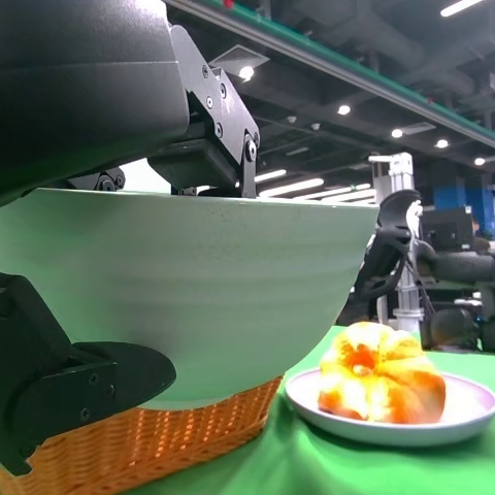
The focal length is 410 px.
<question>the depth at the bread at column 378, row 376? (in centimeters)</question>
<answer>35.7 cm.</answer>
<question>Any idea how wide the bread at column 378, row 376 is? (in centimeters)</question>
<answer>10.4 cm.</answer>
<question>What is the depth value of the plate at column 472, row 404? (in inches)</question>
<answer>15.1 in.</answer>
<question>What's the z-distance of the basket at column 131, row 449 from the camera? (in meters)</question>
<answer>0.282 m.</answer>
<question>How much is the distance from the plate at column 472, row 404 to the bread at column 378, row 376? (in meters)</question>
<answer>0.113 m.</answer>
